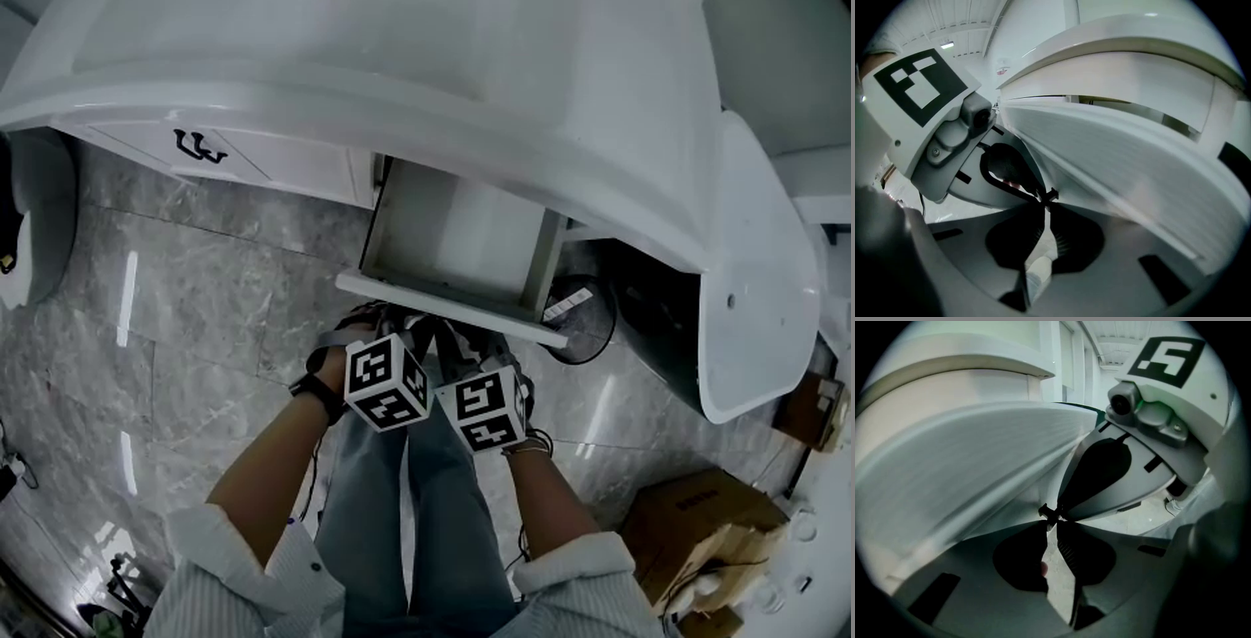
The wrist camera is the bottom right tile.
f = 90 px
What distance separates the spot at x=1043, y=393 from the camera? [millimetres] 905 mm, roughly.
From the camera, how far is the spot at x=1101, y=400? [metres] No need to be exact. I'd say 1.74 m.
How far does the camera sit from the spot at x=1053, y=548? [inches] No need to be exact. The camera is 18 in from the spot at x=1053, y=548.
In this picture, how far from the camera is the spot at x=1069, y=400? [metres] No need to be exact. It's roughly 1.55 m from the lens.
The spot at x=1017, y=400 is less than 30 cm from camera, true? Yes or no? yes
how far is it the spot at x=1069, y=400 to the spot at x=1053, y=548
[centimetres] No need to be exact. Just about 229 cm.
